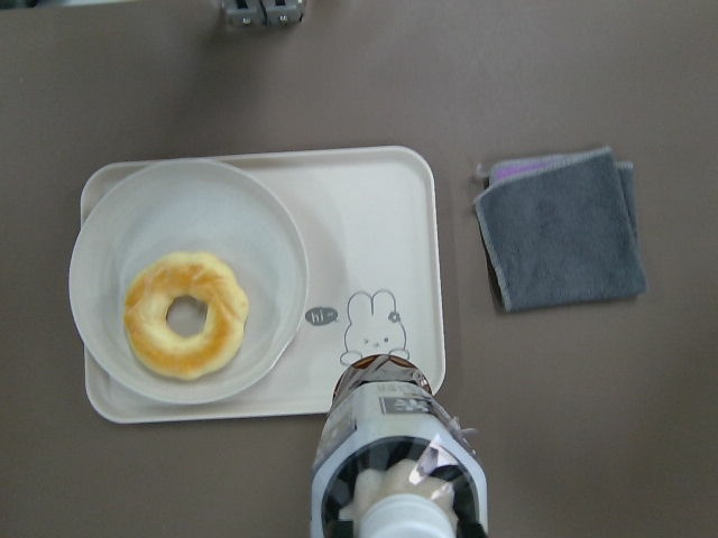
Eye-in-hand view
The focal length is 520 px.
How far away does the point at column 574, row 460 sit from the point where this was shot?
Approx. 17.5 inches
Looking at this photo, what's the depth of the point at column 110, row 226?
Approx. 17.5 inches
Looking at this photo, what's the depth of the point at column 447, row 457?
Approx. 7.1 inches
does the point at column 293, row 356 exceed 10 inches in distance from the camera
Yes
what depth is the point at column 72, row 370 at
Approx. 17.9 inches
